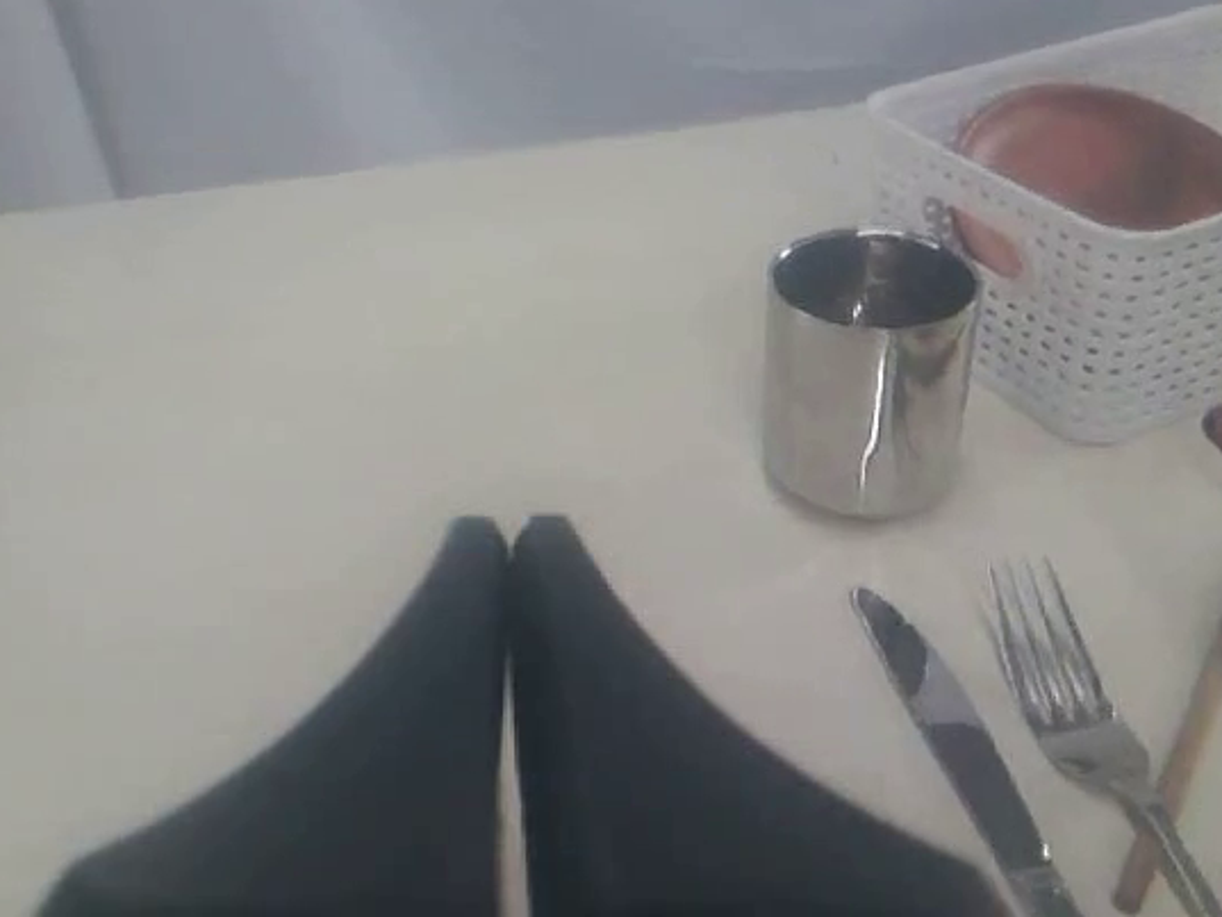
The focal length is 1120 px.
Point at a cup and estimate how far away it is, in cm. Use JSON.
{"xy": [868, 374], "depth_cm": 34.1}
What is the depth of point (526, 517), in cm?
39.2
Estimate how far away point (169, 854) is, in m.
0.06
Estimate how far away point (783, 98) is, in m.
1.01
